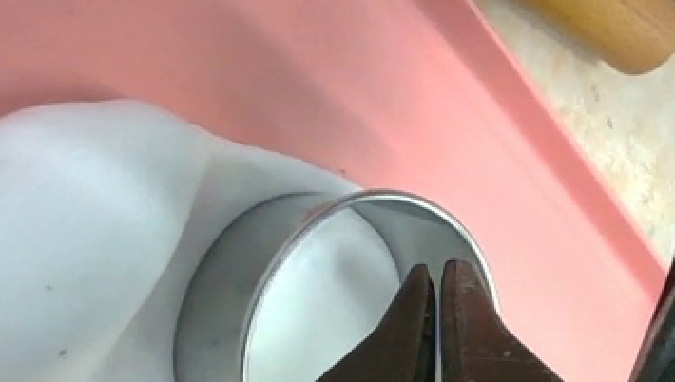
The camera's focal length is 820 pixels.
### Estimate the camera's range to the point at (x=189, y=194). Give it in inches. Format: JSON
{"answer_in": 6.2}

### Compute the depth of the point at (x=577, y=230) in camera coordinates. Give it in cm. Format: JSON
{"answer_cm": 26.6}

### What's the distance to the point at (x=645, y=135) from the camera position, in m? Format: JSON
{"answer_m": 0.290}

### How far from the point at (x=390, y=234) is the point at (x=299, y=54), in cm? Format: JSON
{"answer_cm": 5.0}

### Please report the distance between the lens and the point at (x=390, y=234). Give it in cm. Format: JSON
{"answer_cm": 20.7}

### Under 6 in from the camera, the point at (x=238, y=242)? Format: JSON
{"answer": false}

